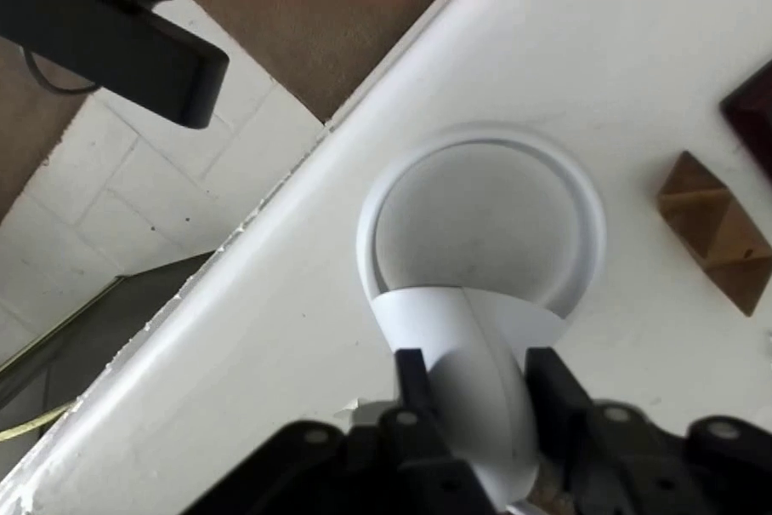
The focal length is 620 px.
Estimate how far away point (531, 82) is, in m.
0.229
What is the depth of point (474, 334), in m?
0.179
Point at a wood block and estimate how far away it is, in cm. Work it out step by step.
Location: (724, 230)
Opposite edges: (671, 170), (763, 292)
Size in the image = √((763 − 671)² + (292 − 170)²) = 153 px
True size ≈ 6.0 cm
Distance = focal length × true size / size in the image = 620 × 6.0 / 153 = 24.3 cm
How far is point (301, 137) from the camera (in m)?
1.507
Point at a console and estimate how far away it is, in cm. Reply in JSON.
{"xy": [473, 318], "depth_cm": 18.7}
